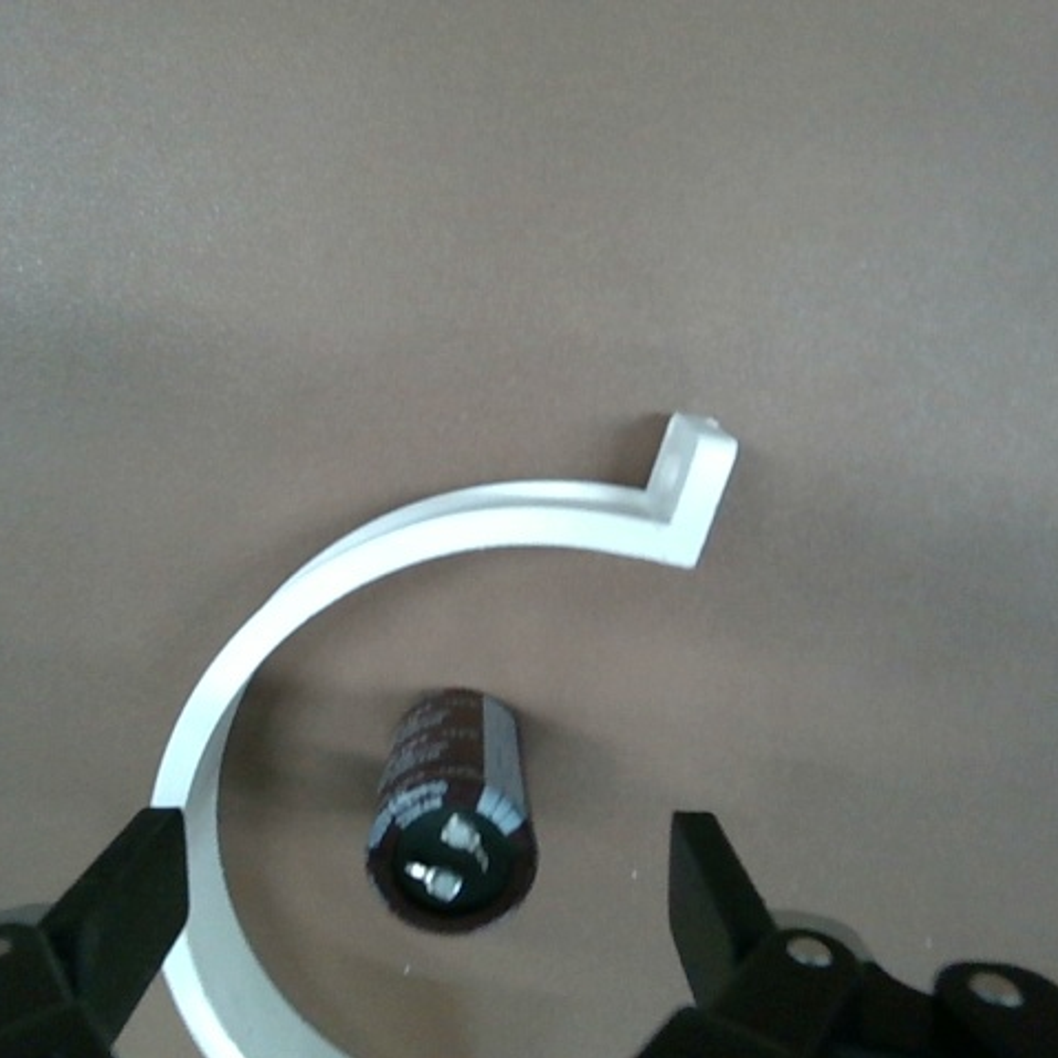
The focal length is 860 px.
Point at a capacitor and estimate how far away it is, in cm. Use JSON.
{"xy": [456, 807], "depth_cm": 14.0}
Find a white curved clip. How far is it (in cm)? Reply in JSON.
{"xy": [431, 542], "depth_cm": 15.3}
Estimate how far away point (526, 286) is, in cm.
17.0
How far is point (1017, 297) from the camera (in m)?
0.17
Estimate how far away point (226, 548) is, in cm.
18.0
